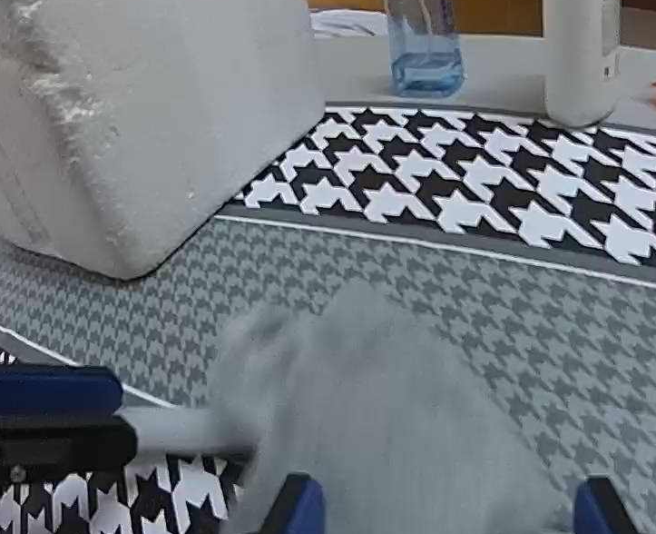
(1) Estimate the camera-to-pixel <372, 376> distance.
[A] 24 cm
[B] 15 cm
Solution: [B]
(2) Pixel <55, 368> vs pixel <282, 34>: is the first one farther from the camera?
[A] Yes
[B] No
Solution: [B]
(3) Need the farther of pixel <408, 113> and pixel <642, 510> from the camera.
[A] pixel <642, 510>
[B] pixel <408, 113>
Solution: [B]
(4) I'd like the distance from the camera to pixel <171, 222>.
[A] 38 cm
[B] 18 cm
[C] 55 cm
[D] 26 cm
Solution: [D]
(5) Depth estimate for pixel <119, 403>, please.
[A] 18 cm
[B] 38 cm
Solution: [A]
